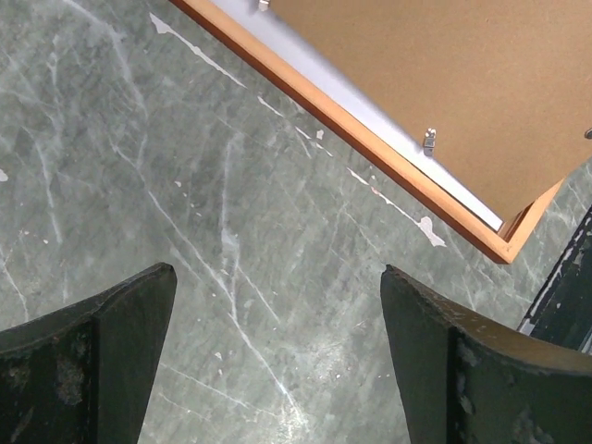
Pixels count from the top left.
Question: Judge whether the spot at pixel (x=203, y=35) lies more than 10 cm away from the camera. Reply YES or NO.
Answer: YES

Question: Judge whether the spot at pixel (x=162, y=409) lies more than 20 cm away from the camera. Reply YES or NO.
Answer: YES

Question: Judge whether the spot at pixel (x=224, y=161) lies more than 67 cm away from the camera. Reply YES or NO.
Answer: NO

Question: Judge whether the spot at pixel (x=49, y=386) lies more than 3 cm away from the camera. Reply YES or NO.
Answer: YES

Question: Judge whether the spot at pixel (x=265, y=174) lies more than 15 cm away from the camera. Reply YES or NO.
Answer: YES

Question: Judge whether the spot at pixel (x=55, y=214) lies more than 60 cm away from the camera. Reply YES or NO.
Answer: NO

